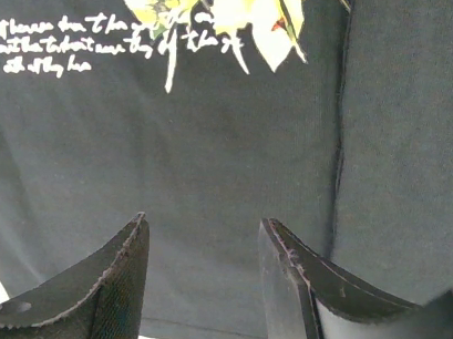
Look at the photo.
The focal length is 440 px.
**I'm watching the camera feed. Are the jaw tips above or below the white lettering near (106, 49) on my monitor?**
below

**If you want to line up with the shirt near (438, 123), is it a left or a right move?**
right

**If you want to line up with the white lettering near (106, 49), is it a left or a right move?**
left

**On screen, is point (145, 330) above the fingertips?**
no

